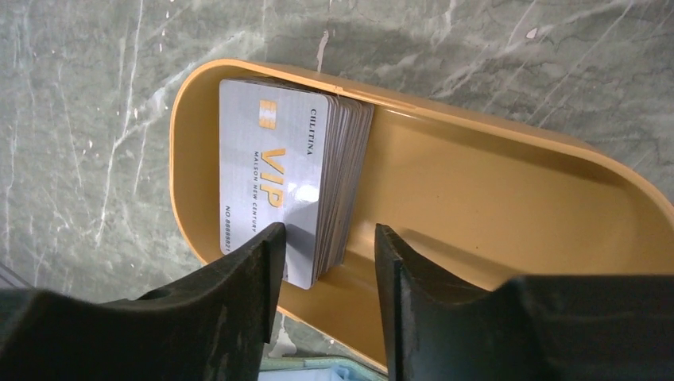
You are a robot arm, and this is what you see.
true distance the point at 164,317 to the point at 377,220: 5 inches.
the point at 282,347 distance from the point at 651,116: 9 inches.
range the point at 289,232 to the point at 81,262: 11 inches.
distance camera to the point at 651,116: 4 inches.
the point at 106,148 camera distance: 10 inches.
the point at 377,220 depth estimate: 6 inches.
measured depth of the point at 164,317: 2 inches.
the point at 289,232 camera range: 6 inches.
